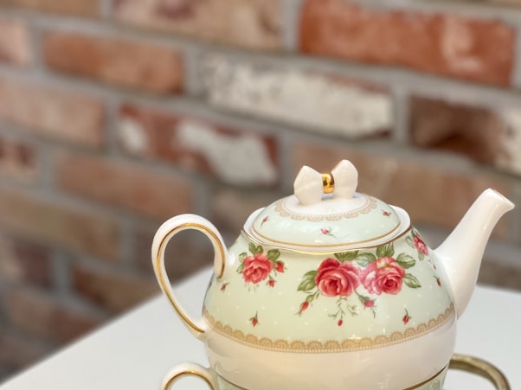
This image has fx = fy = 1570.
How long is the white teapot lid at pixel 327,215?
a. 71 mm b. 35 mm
a.

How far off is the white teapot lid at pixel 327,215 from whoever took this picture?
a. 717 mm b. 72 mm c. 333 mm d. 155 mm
a.

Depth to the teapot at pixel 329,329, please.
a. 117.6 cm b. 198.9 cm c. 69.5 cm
c.

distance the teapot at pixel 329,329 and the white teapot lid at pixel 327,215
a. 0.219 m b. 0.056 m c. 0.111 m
b.

